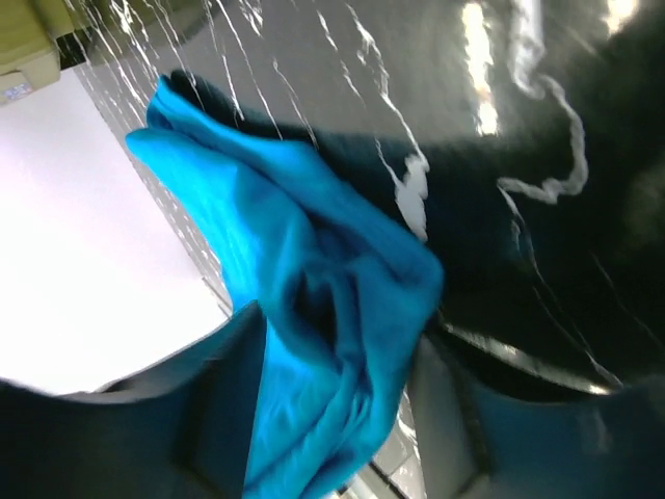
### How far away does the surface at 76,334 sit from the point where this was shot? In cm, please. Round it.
79

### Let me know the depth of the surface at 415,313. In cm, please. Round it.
11

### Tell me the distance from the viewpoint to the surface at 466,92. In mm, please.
77

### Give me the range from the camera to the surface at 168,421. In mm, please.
64

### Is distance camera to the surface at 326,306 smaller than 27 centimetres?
Yep.

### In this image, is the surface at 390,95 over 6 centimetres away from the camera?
Yep.

